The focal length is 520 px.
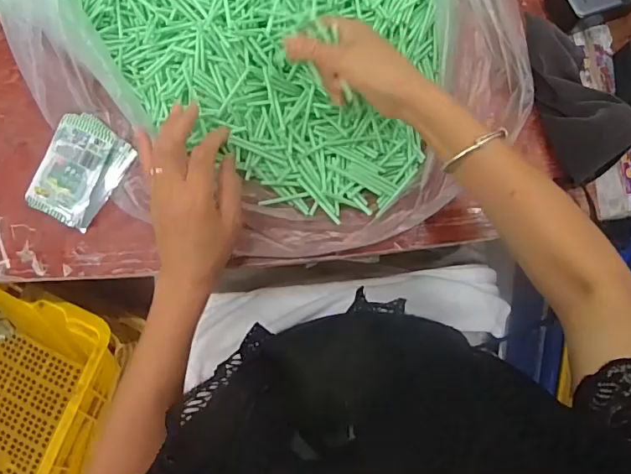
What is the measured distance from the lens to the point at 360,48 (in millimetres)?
409

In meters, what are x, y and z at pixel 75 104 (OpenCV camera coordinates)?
(-0.256, -0.136, 0.491)

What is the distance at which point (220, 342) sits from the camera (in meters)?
0.58

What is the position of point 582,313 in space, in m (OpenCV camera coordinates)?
(0.197, 0.062, 0.343)

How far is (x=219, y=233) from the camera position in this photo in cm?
43.0

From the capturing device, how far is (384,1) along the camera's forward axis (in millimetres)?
480

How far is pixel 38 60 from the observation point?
17.74 inches

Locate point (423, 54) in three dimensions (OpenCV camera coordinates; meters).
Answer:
(0.112, -0.184, 0.494)

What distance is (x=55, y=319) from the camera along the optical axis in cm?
67.5

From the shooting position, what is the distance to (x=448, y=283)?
0.62 m

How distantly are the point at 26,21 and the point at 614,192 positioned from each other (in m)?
0.66

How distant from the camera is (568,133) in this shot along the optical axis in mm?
482

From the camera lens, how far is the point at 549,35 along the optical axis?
17.85 inches
